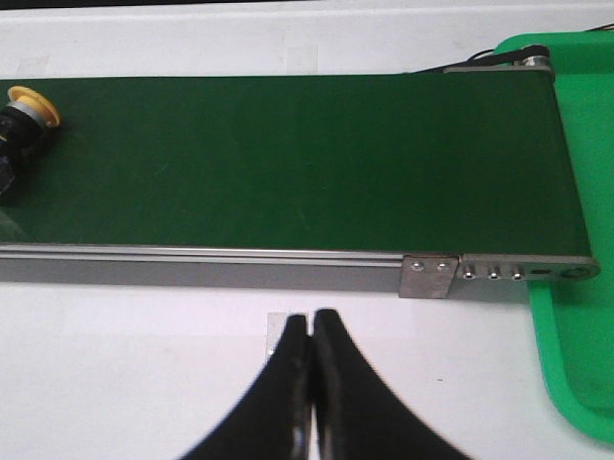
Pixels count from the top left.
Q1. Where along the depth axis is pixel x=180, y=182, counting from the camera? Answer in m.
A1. 0.337 meters

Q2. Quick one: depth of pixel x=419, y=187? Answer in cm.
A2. 31.7 centimeters

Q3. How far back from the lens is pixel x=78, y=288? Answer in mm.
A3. 382 millimeters

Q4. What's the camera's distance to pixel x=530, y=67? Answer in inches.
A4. 14.0 inches

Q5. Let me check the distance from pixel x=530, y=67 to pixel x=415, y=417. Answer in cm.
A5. 34.9 centimeters

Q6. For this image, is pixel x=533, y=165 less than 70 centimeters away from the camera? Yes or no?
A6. yes

